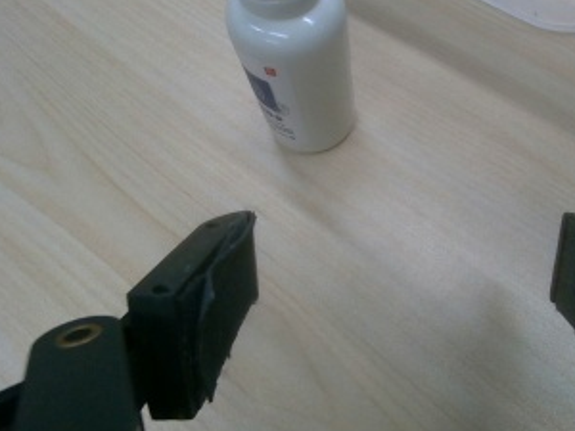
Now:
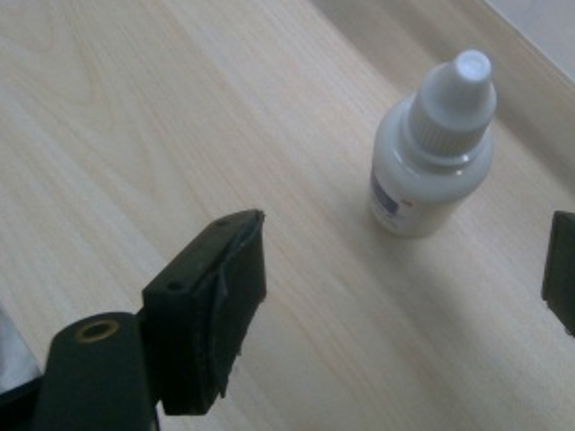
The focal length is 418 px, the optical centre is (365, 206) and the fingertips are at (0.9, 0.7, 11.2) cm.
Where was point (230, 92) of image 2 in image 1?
[120, 65]
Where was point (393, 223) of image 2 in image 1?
[287, 128]
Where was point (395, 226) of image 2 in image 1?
[293, 134]
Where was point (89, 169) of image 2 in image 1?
out of view
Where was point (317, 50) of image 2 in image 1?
[200, 12]
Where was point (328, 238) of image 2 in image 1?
[235, 173]
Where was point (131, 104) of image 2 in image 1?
[20, 95]
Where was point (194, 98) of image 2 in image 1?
[84, 77]
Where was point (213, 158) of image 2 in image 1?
[109, 125]
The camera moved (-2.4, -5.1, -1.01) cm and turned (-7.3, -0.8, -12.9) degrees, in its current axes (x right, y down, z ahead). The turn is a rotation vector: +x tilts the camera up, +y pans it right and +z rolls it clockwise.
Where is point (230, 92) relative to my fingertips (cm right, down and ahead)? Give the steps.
Match in image 1: (120, 65)
Lens distortion: small
With the camera's turn undone = (120, 65) rotated by (7.3, 0.8, 12.9) degrees = (159, -50)
Parallax in y = -50 - 92 = -142 px
Pixels from centre = -50 - 206 = -256 px
Depth = (focal length * move down - pixels from centre * move ahead) / parallax = (418 * (-5.1) - (-256) * (-1.01)) / (-142) = (-2131.8 - 258.56) / (-142) = -2390.36 / (-142) = 16.8 cm
Right of the camera = (x - centre x) * depth / focal length = (230 - 365) * 16.8 / 418 = -5.4 cm
Down from the camera = (y - centre y) * depth / focal length = (92 - 206) * 16.8 / 418 = -4.6 cm
Offset = (right, down, depth) - fingertips = (-5.4, -4.6, 16.8) - (0.9, 0.7, 11.2) = (-6.3, -5.3, 5.6) cm
Would closing now pinch that exact spot? no
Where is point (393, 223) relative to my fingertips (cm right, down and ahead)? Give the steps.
Match in image 1: (287, 128)
Lens distortion: small
With the camera's turn undone = (287, 128) rotated by (7.3, 0.8, 12.9) degrees = (316, 56)
Parallax in y = 56 - 223 = -167 px
Pixels from centre = 56 - 206 = -150 px
Depth = (focal length * move down - pixels from centre * move ahead) / parallax = (418 * (-5.1) - (-150) * (-1.01)) / (-167) = (-2131.8 - 151.5) / (-167) = -2283.3 / (-167) = 13.7 cm
Right of the camera = (x - centre x) * depth / focal length = (393 - 365) * 13.7 / 418 = 0.9 cm
Down from the camera = (y - centre y) * depth / focal length = (223 - 206) * 13.7 / 418 = 0.6 cm
Offset = (right, down, depth) - fingertips = (0.9, 0.6, 13.7) - (0.9, 0.7, 11.2) = (0.0, -0.1, 2.5) cm
Would closing now pinch that exact spot? no
